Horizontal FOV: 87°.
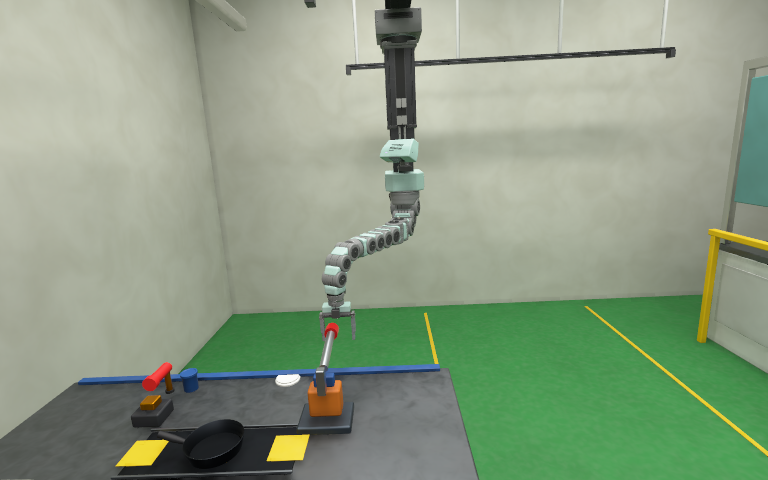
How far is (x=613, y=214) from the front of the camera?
4.300 metres

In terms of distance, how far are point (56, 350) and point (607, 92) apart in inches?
190.23

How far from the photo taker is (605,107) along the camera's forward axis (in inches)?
159.81

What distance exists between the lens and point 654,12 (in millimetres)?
3863

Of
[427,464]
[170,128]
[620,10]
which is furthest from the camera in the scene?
[620,10]

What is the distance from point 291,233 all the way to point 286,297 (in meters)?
0.736

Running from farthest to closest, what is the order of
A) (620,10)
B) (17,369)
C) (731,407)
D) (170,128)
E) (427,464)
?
(620,10) → (170,128) → (731,407) → (17,369) → (427,464)

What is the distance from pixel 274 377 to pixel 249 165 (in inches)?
118.87

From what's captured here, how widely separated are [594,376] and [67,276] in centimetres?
354.5

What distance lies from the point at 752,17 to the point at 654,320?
3019 mm

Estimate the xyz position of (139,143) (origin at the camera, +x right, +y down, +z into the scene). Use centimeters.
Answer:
(-180.6, -71.3, 301.0)

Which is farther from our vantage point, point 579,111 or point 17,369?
point 579,111

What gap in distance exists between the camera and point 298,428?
1331 millimetres

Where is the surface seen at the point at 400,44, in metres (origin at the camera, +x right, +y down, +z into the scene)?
(0.081, -0.962, 2.005)

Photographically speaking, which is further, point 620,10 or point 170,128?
point 620,10

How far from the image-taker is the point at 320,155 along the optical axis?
4.191m

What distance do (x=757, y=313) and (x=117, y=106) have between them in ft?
15.805

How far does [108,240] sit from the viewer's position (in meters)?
2.635

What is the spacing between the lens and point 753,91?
2.992m

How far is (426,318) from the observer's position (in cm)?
421.3

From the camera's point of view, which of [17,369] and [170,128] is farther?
[170,128]

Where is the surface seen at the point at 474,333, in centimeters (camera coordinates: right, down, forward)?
(85.4, 88.2, 384.4)

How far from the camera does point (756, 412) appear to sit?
2.589 meters
